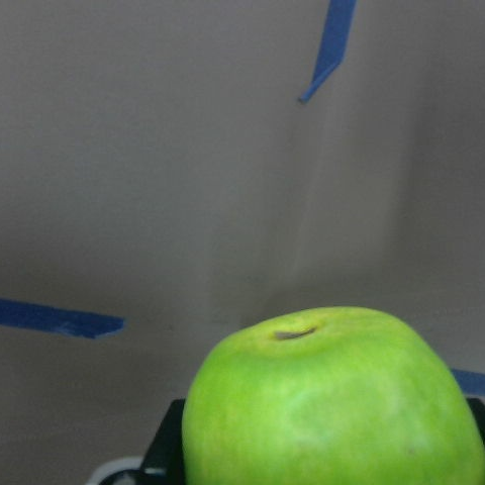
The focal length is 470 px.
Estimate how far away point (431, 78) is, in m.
0.182
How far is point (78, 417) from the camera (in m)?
0.182
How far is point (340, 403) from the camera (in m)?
0.127
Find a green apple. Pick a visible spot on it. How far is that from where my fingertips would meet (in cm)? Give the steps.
Where the fingertips would meet: at (323, 412), depth ~ 16.0 cm
Green apple: at (319, 396), depth ~ 12.9 cm
Ahead = object depth - fingertip depth = 12.9 - 16.0 = -3.1 cm
Right of the fingertips ~ -0.3 cm
Down from the fingertips ~ -1.6 cm
Straight-line distance = sqrt(ahead**2 + right**2 + down**2) = sqrt((-3.1)**2 + (-0.3)**2 + (-1.6)**2) = 3.5 cm
